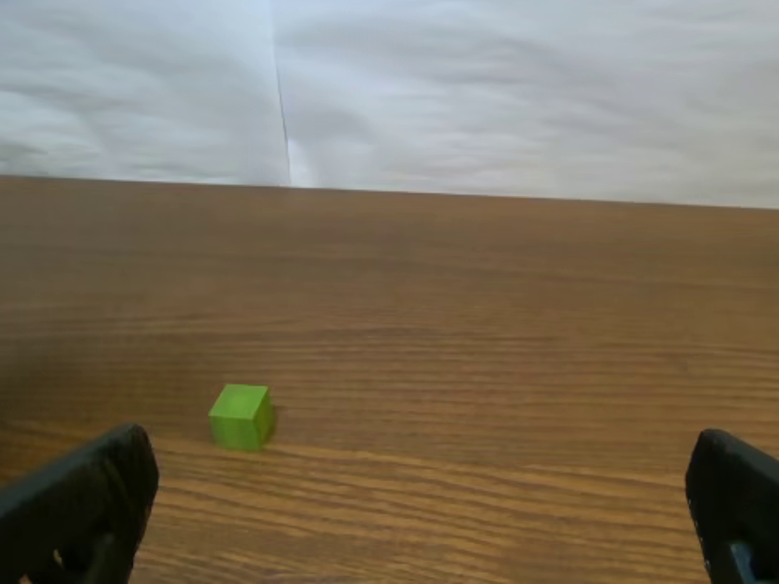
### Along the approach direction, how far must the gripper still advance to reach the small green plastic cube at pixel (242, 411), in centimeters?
14 centimeters

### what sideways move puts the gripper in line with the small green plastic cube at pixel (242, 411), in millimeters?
left by 112 millimeters

